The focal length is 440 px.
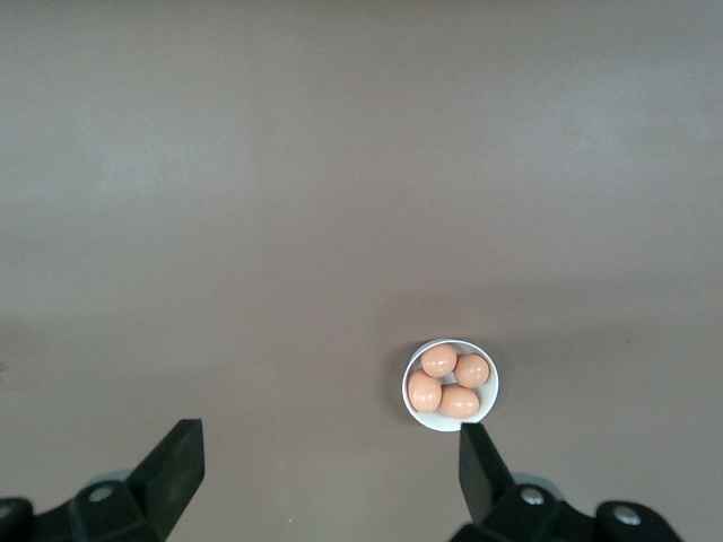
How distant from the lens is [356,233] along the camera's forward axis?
21.67 inches

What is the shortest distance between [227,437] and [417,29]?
572 mm

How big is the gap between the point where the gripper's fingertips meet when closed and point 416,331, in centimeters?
41.5

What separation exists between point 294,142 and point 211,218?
0.139 metres

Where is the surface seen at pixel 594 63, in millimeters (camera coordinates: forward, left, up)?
(528, -281, 255)

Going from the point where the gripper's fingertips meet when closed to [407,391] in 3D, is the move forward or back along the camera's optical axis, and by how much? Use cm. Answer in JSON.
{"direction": "forward", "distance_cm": 38.1}

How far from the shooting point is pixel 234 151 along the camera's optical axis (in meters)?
0.532

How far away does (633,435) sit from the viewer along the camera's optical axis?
23.63 inches

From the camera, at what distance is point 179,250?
548 millimetres

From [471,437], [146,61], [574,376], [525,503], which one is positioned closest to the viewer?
[525,503]

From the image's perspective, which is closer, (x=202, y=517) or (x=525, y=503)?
(x=525, y=503)

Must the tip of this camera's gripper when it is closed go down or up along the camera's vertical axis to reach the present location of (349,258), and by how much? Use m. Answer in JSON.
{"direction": "up", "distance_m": 0.078}

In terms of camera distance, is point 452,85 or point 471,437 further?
point 452,85

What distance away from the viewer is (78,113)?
521mm

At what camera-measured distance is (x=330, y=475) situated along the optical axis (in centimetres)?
59.8

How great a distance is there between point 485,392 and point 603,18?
0.476 meters

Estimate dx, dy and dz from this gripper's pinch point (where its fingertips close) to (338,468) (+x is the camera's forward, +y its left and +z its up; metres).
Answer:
(0.433, 0.024, -0.208)

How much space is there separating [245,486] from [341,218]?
38.9cm

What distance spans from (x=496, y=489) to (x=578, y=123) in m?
0.541

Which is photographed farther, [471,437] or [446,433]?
[446,433]

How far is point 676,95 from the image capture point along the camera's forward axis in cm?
53.6

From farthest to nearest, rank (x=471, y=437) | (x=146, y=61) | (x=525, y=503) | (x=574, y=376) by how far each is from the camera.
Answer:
1. (x=574, y=376)
2. (x=146, y=61)
3. (x=471, y=437)
4. (x=525, y=503)

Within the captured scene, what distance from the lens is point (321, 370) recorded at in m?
0.576

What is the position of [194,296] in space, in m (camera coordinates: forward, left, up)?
(0.557, 0.216, -0.030)

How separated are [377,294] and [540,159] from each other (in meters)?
0.264

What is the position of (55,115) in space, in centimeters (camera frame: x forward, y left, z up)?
(52.0, 37.0, 18.9)

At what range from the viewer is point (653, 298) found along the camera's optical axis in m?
0.573
